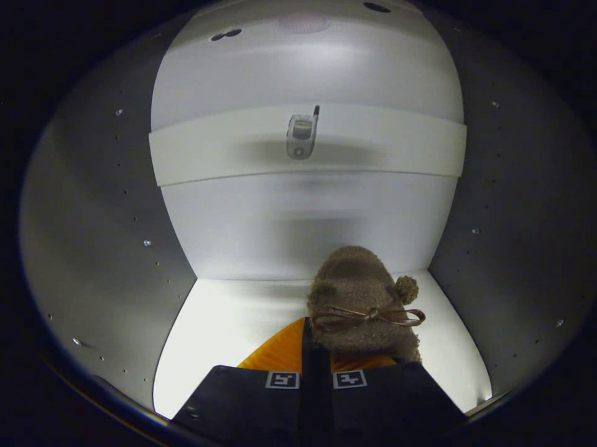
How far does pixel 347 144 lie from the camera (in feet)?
0.529

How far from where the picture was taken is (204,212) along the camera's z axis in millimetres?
202

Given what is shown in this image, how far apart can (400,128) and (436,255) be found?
0.183 meters

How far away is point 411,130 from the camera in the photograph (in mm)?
147

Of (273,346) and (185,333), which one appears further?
(185,333)

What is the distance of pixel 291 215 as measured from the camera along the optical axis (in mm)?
200

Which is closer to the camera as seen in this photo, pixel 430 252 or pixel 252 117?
pixel 252 117

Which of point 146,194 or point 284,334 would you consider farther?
point 146,194

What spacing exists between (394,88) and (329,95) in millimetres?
64

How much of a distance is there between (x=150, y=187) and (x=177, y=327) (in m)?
0.180

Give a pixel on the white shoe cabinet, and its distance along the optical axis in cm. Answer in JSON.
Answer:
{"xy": [300, 230], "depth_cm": 20.9}

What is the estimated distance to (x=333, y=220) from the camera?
0.201m

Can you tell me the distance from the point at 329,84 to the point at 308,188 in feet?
0.376

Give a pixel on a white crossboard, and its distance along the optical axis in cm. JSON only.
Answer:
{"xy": [214, 148], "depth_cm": 16.7}

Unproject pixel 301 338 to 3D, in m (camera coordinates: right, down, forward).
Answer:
(0.000, 0.077, 0.102)

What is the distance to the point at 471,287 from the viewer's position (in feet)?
0.463

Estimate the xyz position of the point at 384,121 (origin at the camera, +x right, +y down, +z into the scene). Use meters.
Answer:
(0.072, -0.104, 0.147)

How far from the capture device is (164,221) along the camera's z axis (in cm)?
20.1

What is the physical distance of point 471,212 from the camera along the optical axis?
15.0 cm

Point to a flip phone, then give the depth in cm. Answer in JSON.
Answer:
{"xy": [301, 133], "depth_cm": 15.9}

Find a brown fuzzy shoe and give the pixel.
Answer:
(359, 289)
